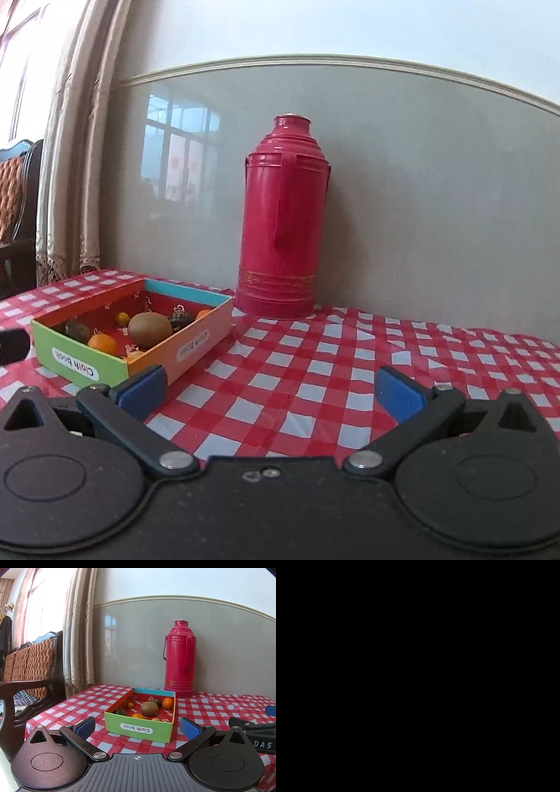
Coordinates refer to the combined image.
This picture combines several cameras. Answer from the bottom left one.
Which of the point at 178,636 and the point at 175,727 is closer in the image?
the point at 175,727

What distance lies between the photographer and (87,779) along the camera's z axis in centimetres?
4.1

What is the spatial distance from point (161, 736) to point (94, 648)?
0.736m

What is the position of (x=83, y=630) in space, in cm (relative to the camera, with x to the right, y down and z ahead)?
(-34.3, -35.3, 70.7)

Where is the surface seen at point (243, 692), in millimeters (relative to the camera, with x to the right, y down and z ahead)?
(640, 34, 584)

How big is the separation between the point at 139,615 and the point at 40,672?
80.8 cm

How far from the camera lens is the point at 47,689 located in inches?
28.87

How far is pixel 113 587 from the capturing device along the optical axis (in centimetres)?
67.9

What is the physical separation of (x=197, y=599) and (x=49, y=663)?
1041 millimetres

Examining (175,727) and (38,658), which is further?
(38,658)

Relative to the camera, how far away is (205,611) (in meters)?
0.558

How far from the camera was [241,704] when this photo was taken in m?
0.458

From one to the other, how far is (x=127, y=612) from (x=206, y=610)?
46.9 cm

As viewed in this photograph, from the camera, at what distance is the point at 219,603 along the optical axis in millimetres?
515

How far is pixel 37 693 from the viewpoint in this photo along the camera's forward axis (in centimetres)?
76.5

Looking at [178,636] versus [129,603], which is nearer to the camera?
[178,636]

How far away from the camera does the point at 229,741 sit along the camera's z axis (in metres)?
0.066
